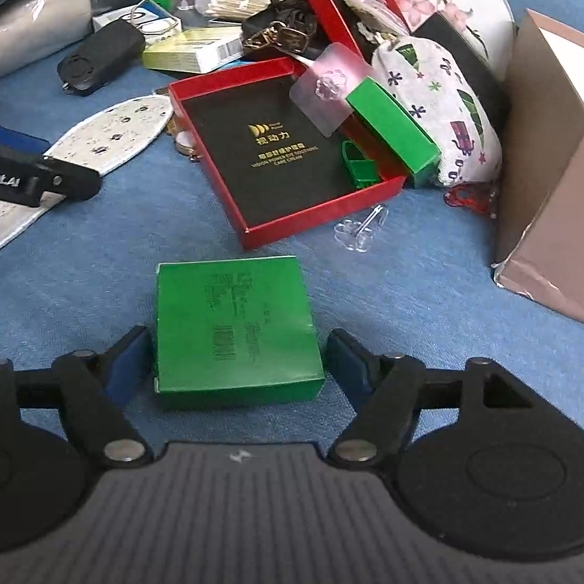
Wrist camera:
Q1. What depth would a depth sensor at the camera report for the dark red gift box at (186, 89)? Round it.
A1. 10in

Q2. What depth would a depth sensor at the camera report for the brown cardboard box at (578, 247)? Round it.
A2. 6in

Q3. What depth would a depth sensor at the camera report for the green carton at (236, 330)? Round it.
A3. 5in

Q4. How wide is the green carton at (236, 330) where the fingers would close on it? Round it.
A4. 2in

